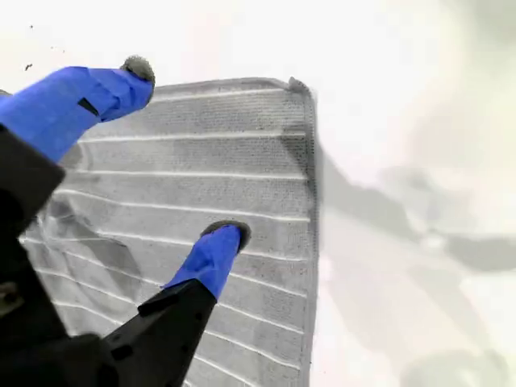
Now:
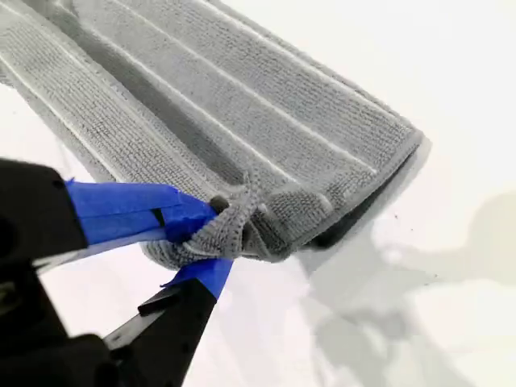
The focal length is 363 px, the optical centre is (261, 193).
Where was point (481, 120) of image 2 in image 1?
[350, 271]
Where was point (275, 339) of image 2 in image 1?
out of view
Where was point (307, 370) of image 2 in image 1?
out of view
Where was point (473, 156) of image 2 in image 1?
[357, 297]
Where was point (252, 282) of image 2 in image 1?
out of view
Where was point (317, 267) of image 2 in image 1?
out of view
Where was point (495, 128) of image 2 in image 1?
[361, 275]
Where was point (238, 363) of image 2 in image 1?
out of view
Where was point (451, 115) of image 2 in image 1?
[329, 270]
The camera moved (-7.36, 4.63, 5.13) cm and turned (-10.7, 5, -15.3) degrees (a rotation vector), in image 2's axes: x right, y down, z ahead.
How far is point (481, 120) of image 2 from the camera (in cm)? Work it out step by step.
In image 1: (350, 271)
Lens distortion: small
Without the rotation = (350, 271) rotated by (10.7, -5, 15.3) degrees = (302, 218)
Parallax in x = 302 − 481 = -179 px
Pixels from centre = 302 − 261 = 41 px
Depth = (focal length × move right − pixels from centre × move ahead) ÷ parallax = (363 × (-7.36) − 41 × 5.13) ÷ (-179) = (-2671.68 − 210.33) ÷ (-179) = -2882.01 ÷ (-179) = 16.1 cm
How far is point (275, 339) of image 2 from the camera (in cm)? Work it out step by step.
In image 1: out of view, so can't triangulate
Estimated depth ≈ 24.6 cm
